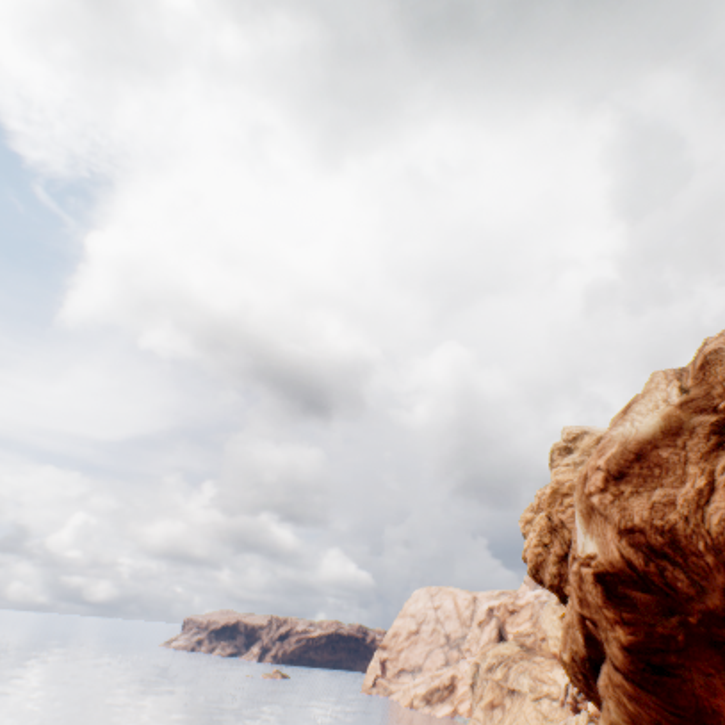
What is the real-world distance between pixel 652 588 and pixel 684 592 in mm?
969

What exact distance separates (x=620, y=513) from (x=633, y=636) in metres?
3.72

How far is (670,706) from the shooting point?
16932 millimetres

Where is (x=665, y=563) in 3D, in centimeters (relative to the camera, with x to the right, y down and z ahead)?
(880, 585, 1609)

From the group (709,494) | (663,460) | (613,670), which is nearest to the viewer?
(709,494)

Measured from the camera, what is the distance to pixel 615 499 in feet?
58.0

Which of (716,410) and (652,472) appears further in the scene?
(652,472)

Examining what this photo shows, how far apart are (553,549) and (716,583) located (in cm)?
4595

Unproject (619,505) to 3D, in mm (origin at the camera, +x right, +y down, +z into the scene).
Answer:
(8107, 4513, 17541)

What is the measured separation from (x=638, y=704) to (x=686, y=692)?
2232 millimetres

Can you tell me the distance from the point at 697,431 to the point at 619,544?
13.5 feet

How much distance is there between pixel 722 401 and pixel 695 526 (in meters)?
3.60

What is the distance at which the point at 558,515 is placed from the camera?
57.6 meters

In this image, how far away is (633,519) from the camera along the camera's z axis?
16971mm

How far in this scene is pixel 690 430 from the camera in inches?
653

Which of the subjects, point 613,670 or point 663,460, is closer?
point 663,460

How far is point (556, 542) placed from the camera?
57691 millimetres

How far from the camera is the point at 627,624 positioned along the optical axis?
17.2 meters

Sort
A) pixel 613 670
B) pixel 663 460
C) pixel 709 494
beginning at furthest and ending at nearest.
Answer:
pixel 613 670
pixel 663 460
pixel 709 494

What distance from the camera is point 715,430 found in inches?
629

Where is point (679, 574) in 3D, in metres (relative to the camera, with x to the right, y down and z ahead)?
(9.07, 6.07, 15.83)

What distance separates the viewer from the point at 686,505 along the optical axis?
16.0 meters
